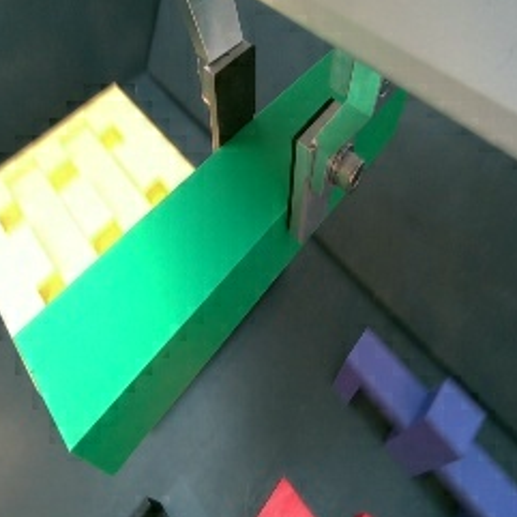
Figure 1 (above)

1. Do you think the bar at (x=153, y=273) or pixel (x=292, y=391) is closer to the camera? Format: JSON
{"result": "bar at (x=153, y=273)"}
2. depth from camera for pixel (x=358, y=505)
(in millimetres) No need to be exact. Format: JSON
{"result_mm": 311}
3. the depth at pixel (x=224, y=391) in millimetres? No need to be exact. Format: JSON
{"result_mm": 350}
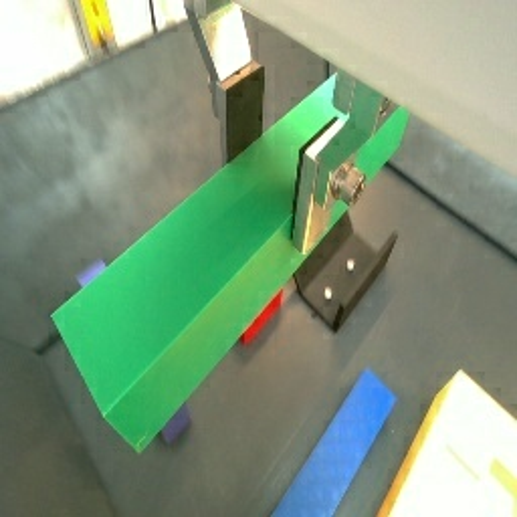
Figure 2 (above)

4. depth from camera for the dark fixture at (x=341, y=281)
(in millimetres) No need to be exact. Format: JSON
{"result_mm": 426}
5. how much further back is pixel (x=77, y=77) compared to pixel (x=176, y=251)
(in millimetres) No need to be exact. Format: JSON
{"result_mm": 247}
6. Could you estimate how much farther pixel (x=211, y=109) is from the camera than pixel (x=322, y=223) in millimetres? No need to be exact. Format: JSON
{"result_mm": 330}
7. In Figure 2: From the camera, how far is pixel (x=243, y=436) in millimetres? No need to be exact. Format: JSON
{"result_mm": 335}
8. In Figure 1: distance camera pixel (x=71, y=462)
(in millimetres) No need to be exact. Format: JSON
{"result_mm": 319}
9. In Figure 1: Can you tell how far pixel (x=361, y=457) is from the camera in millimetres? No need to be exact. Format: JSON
{"result_mm": 327}
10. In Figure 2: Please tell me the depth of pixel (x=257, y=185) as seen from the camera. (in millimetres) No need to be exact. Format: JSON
{"result_mm": 158}
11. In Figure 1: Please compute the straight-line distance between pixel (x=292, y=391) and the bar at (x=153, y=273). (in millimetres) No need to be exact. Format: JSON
{"result_mm": 258}
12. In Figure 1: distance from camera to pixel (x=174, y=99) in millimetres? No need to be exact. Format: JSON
{"result_mm": 533}
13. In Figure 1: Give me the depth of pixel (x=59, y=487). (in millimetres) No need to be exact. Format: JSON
{"result_mm": 309}
